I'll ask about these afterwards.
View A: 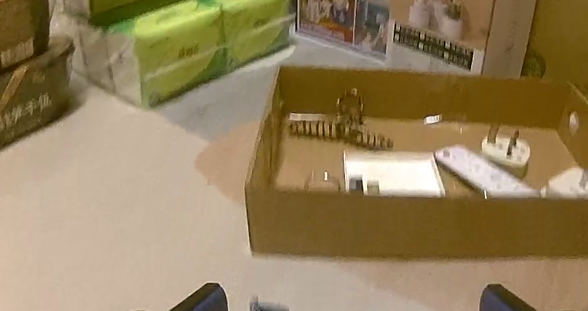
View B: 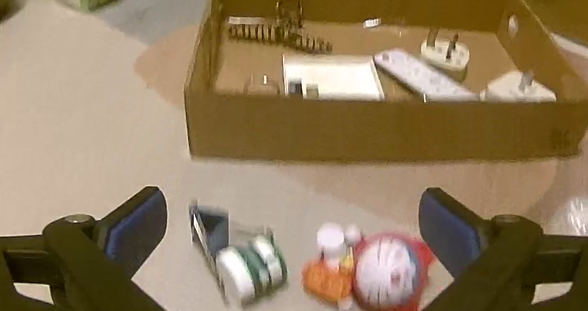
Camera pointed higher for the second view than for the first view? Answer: no
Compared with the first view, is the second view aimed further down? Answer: yes
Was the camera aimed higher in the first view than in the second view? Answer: yes
